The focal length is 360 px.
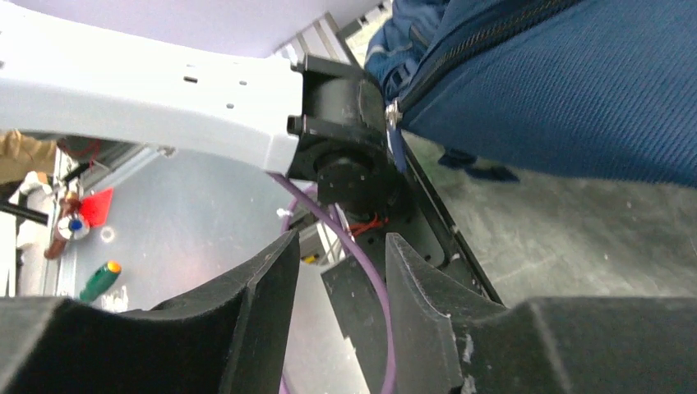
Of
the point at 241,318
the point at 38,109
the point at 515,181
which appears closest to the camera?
the point at 241,318

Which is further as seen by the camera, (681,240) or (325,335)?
(325,335)

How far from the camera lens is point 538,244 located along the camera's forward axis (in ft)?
0.93

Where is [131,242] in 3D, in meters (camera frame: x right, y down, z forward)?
(-0.314, 0.066, 0.496)

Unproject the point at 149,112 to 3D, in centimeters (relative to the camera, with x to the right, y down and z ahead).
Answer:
(-11.3, -4.5, 19.5)

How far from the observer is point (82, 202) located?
59.4 cm

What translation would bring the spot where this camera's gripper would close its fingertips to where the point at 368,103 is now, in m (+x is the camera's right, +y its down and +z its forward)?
(0.015, -0.082, 0.097)

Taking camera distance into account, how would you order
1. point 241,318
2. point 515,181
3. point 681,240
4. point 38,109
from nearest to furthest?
point 241,318
point 38,109
point 681,240
point 515,181

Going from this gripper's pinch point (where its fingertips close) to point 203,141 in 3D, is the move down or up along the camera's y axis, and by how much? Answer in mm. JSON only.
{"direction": "up", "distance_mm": 51}

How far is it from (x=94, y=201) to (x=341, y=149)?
1.798 feet

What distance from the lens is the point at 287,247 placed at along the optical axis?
125 mm

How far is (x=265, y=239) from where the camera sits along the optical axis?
0.40 metres

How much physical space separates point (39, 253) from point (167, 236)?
0.31 meters

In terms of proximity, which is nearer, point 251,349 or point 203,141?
point 251,349

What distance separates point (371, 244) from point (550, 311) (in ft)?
0.99

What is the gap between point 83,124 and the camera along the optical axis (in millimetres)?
196

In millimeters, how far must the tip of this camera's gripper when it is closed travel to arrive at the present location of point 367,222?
190

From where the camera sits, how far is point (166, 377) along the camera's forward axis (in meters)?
0.05

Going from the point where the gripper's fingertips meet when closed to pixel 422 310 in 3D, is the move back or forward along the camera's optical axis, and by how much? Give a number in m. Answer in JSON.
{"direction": "back", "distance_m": 0.079}

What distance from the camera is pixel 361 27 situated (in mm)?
486

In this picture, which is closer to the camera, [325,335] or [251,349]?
[251,349]

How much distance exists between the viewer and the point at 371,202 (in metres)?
0.31

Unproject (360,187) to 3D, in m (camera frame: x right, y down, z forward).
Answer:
(0.004, -0.006, 0.263)

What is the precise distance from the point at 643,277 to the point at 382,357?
201mm

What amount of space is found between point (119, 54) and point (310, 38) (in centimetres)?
35.0

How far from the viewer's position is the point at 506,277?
283 mm

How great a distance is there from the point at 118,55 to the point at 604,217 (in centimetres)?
34.2
